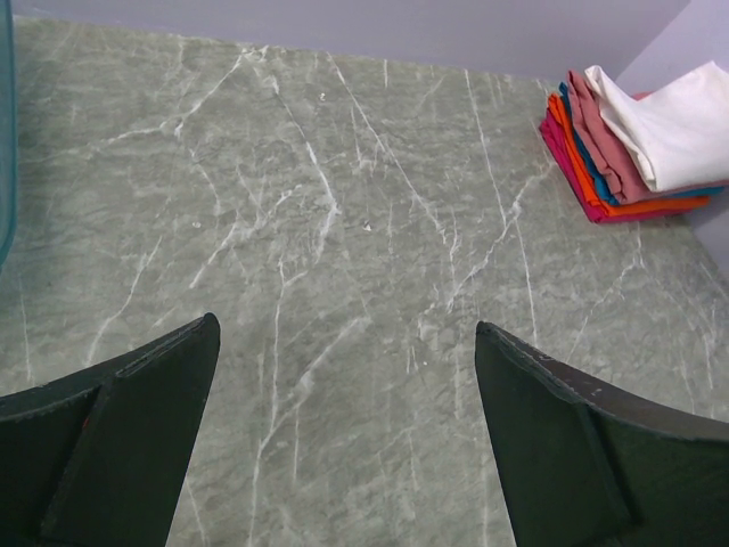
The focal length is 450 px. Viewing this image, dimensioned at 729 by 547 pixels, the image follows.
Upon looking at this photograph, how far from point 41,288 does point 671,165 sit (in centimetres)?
70.6

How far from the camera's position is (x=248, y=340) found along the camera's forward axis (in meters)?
0.39

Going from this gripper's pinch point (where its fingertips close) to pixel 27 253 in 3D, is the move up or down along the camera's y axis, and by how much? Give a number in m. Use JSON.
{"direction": "up", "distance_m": 0.036}

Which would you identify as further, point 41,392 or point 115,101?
point 115,101

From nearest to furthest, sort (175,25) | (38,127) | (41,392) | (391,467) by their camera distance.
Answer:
(41,392) < (391,467) < (38,127) < (175,25)

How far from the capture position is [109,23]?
1.641 ft

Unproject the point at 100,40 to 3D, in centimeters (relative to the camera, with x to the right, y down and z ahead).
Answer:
(-28.9, -26.0, 48.5)

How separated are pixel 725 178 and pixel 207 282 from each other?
0.69 metres

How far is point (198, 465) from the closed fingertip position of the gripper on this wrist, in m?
0.25

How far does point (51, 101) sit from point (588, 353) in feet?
2.07

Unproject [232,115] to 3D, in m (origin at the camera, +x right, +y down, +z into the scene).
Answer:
(-0.147, -0.182, 0.501)

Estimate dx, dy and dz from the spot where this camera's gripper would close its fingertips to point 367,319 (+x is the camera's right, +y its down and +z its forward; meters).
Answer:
(0.010, 0.025, 0.289)

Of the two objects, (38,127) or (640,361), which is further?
(640,361)

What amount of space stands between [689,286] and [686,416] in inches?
28.60

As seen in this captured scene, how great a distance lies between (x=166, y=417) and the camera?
0.11 metres

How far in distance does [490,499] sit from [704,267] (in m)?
0.57

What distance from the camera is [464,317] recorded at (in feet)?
1.58

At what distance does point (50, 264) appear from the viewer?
1.177 feet

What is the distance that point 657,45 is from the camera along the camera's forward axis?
0.79 metres

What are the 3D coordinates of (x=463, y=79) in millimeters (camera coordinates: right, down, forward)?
(159, -313, 704)

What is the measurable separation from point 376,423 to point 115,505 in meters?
0.32

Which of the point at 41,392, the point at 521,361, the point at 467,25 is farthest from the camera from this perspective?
the point at 467,25

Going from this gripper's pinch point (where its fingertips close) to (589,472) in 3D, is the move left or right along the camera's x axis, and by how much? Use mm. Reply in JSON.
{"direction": "right", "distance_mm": 44}

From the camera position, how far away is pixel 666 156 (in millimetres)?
572

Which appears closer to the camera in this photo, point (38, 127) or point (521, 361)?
point (521, 361)

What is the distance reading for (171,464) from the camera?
0.11 metres

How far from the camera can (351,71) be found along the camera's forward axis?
2.015 ft
